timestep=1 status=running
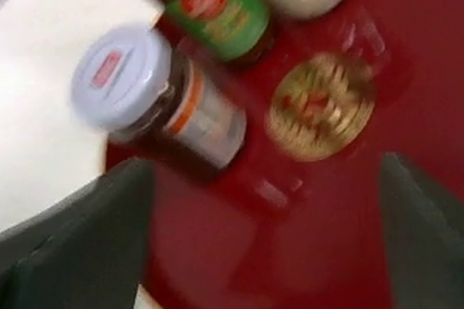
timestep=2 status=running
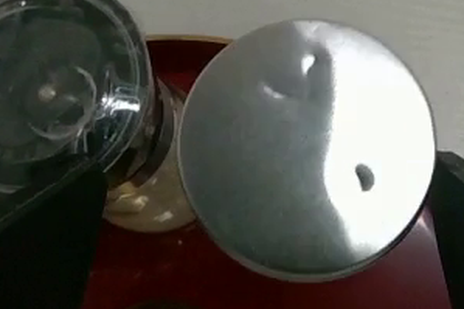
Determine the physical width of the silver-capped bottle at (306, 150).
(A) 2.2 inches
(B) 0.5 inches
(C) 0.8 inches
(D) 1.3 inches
(A)

